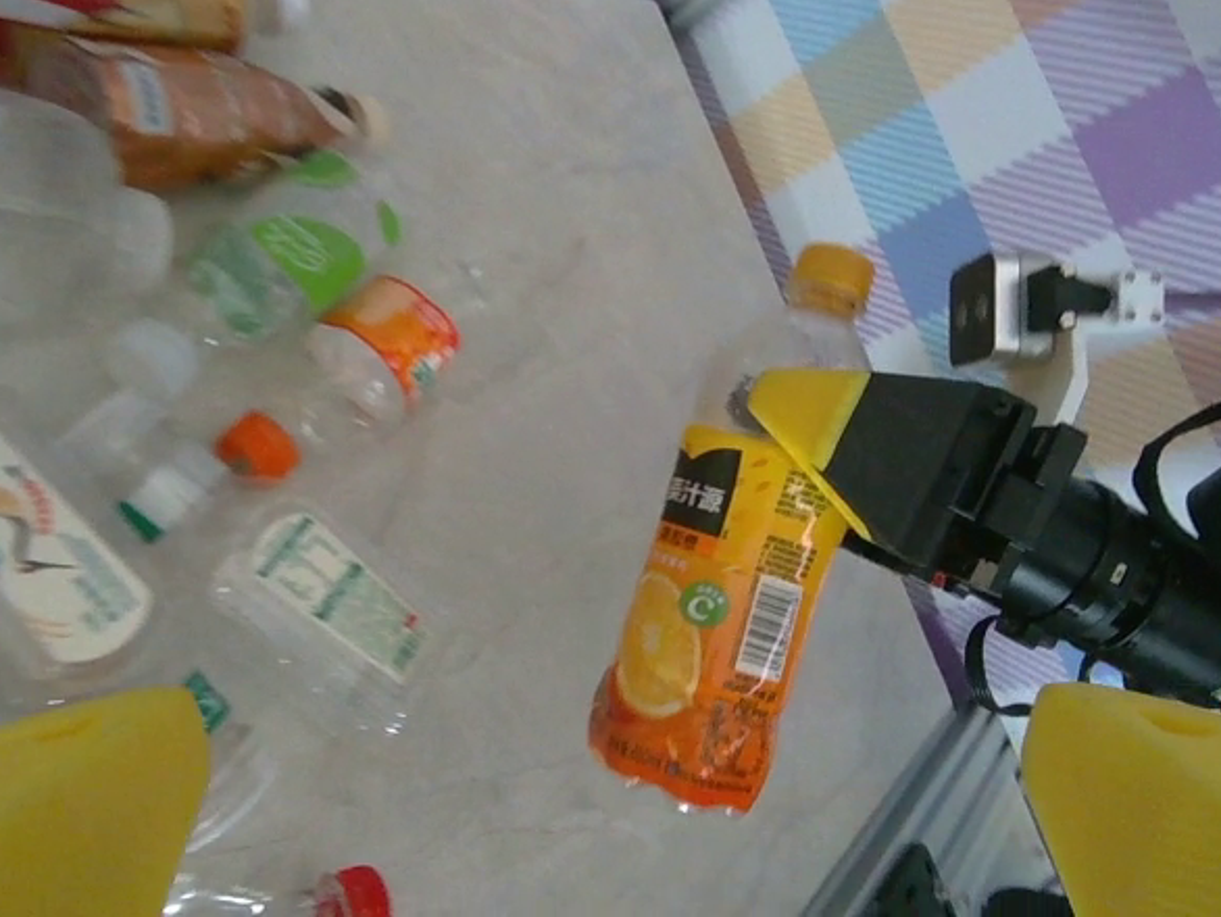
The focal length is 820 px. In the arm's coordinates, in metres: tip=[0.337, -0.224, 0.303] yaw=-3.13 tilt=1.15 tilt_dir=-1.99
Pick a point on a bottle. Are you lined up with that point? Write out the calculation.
Bottle: pixel (694, 686)
Spot straight below the gripper: (44, 835)
Offset right in the picture ~ 0.144 m
Offset up in the picture ~ 0.042 m
Picture right, in the arm's axes = (cos(yaw), sin(yaw)) = (cos(-3.13), sin(-3.13)) = (-1.000, -0.012)
Picture up, in the arm's axes = (-sin(yaw), cos(yaw)) = (0.012, -1.000)
Move = offset right * picture right + offset up * picture up = 0.144 * (-1.000, -0.012) + 0.042 * (0.012, -1.000) = (-0.143, -0.044) m
New position = tip + move = (0.337, -0.224) + (-0.143, -0.044) = (0.194, -0.268) m
Distance to move = sqrt((-0.143)**2 + (-0.044)**2) = 0.150 m
Lined up (within 0.02 m)? 0.150 >= 0.02, so no
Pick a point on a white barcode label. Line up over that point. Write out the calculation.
White barcode label: pixel (765, 647)
Spot straight below the gripper: (44, 835)
Offset right in the picture ~ 0.158 m
Offset up in the picture ~ 0.053 m
Picture right, in the arm's axes = (cos(yaw), sin(yaw)) = (cos(-3.13), sin(-3.13)) = (-1.000, -0.012)
Picture up, in the arm's axes = (-sin(yaw), cos(yaw)) = (0.012, -1.000)
Move = offset right * picture right + offset up * picture up = 0.158 * (-1.000, -0.012) + 0.053 * (0.012, -1.000) = (-0.157, -0.055) m
New position = tip + move = (0.337, -0.224) + (-0.157, -0.055) = (0.180, -0.279) m
Distance to move = sqrt((-0.157)**2 + (-0.055)**2) = 0.166 m
Lined up to begin with (within 0.02 m)? 0.166 >= 0.02, so no
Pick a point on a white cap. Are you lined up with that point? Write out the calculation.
White cap: pixel (153, 359)
Spot straight below the gripper: (44, 835)
Offset right in the picture ~ -0.020 m (as if seen from straight overhead; perspective puts the point's pixel right of the landing spot)
Offset up in the picture ~ 0.158 m
Picture right, in the arm's axes = (cos(yaw), sin(yaw)) = (cos(-3.13), sin(-3.13)) = (-1.000, -0.012)
Picture up, in the arm's axes = (-sin(yaw), cos(yaw)) = (0.012, -1.000)
Move = offset right * picture right + offset up * picture up = -0.020 * (-1.000, -0.012) + 0.158 * (0.012, -1.000) = (0.022, -0.158) m
New position = tip + move = (0.337, -0.224) + (0.022, -0.158) = (0.359, -0.382) m
Distance to move = sqrt(0.022**2 + (-0.158)**2) = 0.160 m
Lined up (within 0.02 m)? 0.160 >= 0.02, so no
